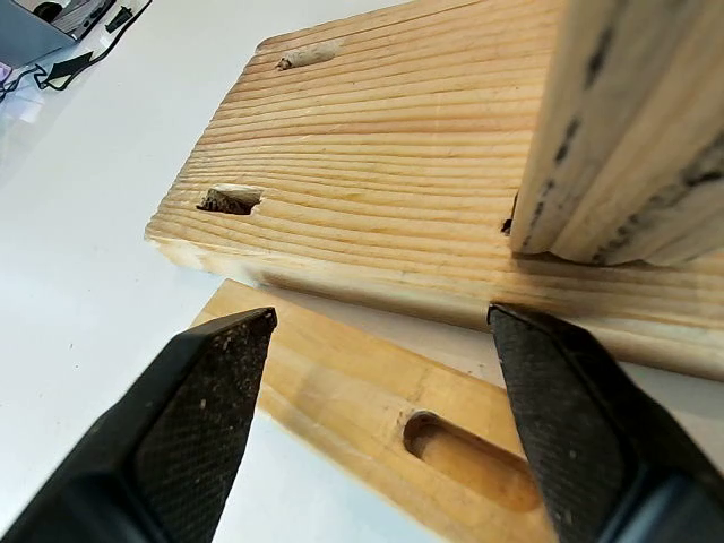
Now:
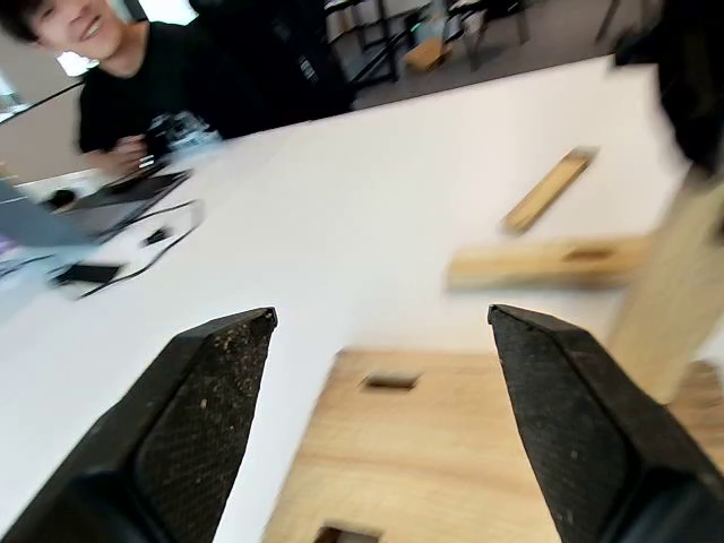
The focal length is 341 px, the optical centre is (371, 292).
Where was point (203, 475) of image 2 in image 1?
on the gripper
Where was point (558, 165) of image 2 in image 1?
out of view
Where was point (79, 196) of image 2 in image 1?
[63, 3]
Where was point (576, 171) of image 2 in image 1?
out of view
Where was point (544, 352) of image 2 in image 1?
on the gripper
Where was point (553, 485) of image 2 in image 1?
on the gripper
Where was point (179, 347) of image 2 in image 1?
on the gripper
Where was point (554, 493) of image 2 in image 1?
on the gripper
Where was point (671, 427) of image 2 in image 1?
on the gripper
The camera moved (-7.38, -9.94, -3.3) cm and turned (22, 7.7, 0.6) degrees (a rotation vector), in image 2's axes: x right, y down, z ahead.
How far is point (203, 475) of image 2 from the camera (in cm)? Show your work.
Match in image 1: it moves with the camera, so can't triangulate
Depth ~ 6.3 cm
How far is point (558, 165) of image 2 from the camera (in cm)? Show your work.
Match in image 1: out of view, so can't triangulate
Depth ~ 36.6 cm
